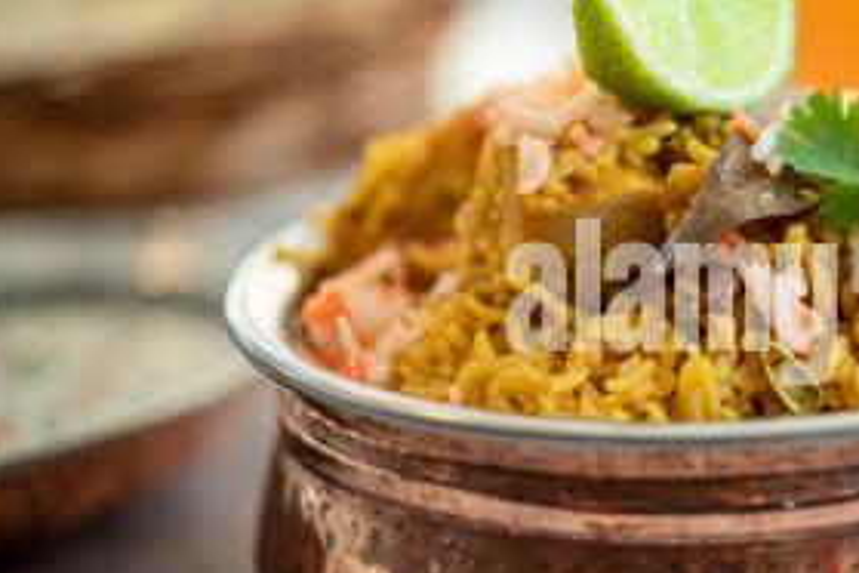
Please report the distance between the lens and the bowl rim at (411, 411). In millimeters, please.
407 millimeters.

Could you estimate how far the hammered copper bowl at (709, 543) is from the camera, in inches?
16.0 inches.

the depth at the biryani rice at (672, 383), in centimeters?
41.4 centimeters.

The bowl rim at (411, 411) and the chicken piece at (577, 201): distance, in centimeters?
4.6 centimeters.

